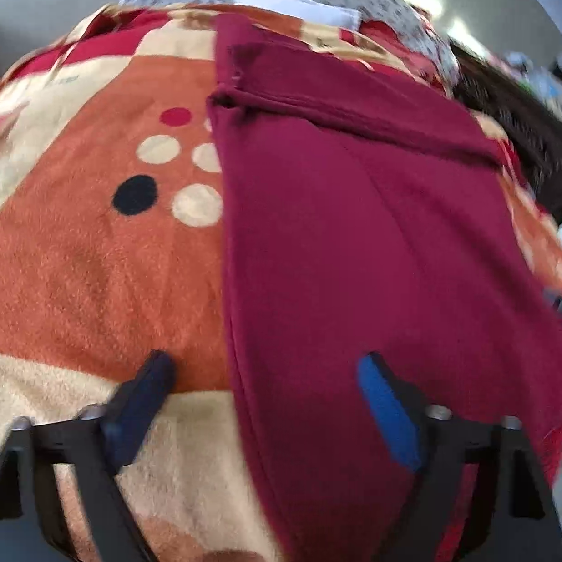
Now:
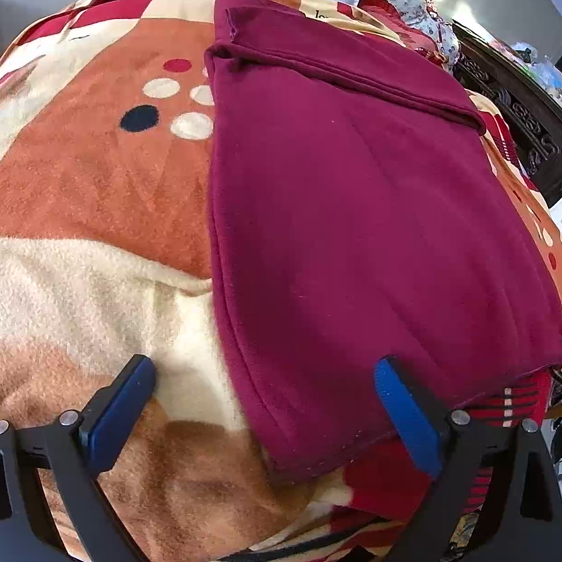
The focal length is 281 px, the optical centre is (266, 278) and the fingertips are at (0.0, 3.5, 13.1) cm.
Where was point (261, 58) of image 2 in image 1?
[269, 105]
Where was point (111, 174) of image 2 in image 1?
[108, 281]
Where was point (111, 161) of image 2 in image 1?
[106, 259]
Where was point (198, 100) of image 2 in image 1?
[202, 166]
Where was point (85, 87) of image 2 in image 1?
[71, 148]
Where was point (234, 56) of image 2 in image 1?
[239, 104]
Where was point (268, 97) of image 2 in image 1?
[278, 157]
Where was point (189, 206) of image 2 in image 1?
[203, 327]
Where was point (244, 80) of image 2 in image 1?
[251, 136]
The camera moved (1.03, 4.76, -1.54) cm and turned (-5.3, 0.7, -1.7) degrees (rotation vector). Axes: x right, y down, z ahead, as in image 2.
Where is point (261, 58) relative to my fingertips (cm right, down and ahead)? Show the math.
Same point in image 1: (269, 105)
Lens distortion: too large to triangulate
Depth ≈ 21.1 cm
Right of the camera ≈ -0.4 cm
Down from the camera ≈ -21.5 cm
Offset = (right, down, depth) − fingertips = (-0.4, -21.5, 21.1) − (0.0, 3.5, 13.1) = (-0.4, -25.0, 8.0) cm
Is that point where the fingertips would close? no
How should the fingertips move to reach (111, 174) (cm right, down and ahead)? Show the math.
Same point in image 1: (108, 281)
Lens distortion: too large to triangulate
Depth ≈ 13.8 cm
Right of the camera ≈ -9.0 cm
Down from the camera ≈ -6.1 cm
Offset = (right, down, depth) − fingertips = (-9.0, -6.1, 13.8) − (0.0, 3.5, 13.1) = (-9.0, -9.6, 0.7) cm
Is that point where the fingertips would close? no
